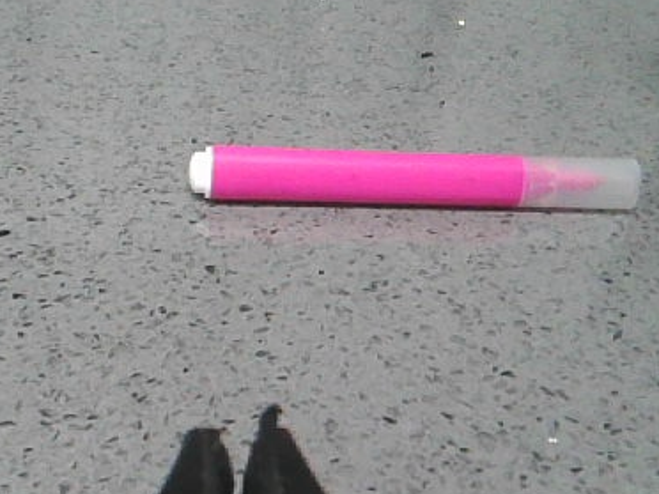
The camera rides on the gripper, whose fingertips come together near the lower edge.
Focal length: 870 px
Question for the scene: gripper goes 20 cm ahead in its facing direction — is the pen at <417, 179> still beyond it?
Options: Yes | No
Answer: No
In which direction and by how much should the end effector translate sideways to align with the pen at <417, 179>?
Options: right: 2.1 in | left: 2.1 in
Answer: right: 2.1 in
